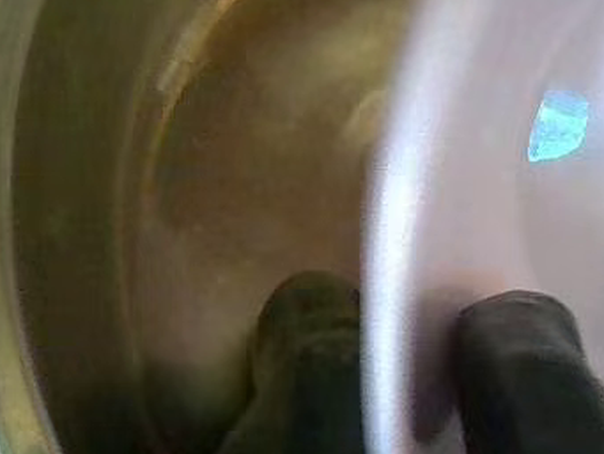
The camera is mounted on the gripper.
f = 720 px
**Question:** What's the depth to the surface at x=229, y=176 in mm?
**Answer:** 131 mm

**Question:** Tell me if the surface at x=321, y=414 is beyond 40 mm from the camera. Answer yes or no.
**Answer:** yes

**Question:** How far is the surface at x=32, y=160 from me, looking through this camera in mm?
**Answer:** 100 mm

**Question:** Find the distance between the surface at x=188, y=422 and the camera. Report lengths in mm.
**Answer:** 109 mm

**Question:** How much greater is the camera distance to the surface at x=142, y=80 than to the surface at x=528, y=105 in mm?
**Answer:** 21 mm

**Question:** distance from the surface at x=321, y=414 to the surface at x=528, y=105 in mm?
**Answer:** 60 mm

